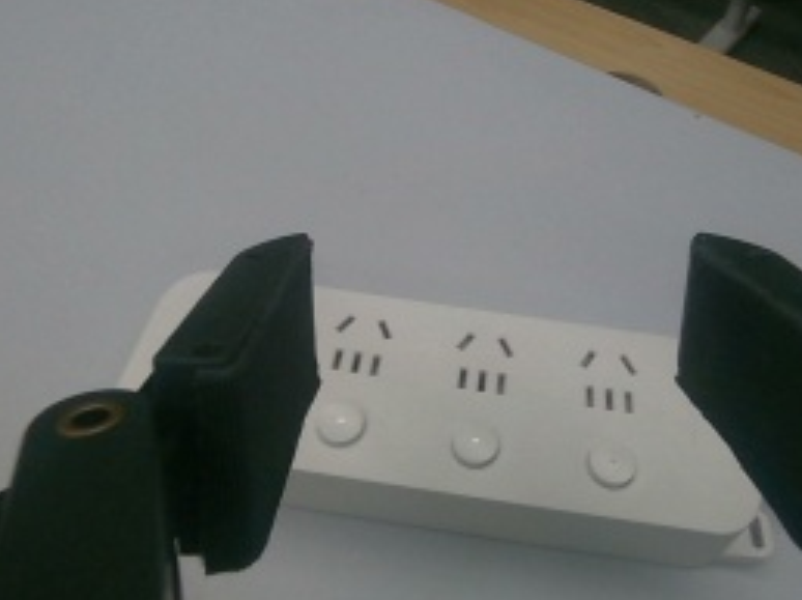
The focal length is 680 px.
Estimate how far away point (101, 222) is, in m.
0.30
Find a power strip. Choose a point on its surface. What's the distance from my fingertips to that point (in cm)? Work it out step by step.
Where the fingertips would meet: at (478, 278), depth ≈ 11.2 cm
Power strip: at (505, 427), depth ≈ 21.1 cm
Ahead = object depth - fingertip depth = 21.1 - 11.2 = 9.9 cm
Right of the fingertips ≈ 1.6 cm
Down from the fingertips ≈ 5.2 cm
Total distance = √(ahead² + right² + down²) = √(9.9² + 1.6² + 5.2²) = 11.3 cm
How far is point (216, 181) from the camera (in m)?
0.32
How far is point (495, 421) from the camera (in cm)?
21.2
